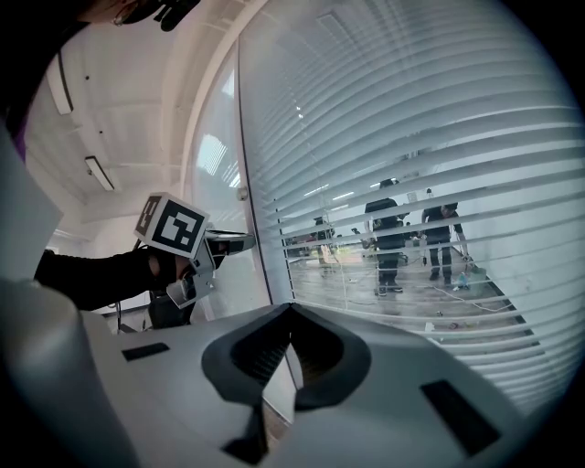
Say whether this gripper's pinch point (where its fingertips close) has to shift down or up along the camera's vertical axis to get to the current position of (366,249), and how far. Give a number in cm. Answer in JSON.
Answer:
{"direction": "up", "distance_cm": 3.6}

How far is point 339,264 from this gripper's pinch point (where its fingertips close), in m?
0.108

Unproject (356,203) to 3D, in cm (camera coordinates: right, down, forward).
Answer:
(7.9, -3.9, 15.8)

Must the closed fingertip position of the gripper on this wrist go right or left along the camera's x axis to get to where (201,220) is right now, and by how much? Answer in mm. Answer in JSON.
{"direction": "left", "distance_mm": 113}

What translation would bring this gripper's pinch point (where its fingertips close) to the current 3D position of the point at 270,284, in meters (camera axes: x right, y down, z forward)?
(-0.041, 0.059, 0.191)

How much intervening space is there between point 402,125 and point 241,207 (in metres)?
0.352

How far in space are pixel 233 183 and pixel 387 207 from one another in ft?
1.242

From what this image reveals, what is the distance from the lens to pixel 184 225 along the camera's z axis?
14.7cm

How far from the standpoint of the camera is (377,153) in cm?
12.7

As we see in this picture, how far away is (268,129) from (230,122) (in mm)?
244

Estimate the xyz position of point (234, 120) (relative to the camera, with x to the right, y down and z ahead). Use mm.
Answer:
(-178, -359, 339)

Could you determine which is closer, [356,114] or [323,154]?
[356,114]

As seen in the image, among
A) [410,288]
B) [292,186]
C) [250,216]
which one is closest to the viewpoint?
[410,288]

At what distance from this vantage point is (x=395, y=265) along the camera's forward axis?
5.17 inches

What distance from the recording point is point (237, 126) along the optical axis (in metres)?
0.322

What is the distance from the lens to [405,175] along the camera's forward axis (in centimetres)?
11.1

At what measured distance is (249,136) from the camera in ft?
0.964

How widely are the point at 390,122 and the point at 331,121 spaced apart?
81 mm

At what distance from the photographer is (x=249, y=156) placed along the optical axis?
30.3cm

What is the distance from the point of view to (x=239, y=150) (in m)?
0.319

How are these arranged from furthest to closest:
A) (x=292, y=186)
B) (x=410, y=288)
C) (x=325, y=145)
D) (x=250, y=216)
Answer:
(x=250, y=216) → (x=292, y=186) → (x=325, y=145) → (x=410, y=288)

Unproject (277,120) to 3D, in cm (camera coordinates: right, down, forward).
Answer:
(-2.8, -22.9, 22.8)

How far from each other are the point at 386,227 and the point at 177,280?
0.301m

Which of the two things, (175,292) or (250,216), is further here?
(250,216)

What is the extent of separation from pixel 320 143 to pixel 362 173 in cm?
7.9

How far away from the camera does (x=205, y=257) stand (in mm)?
177
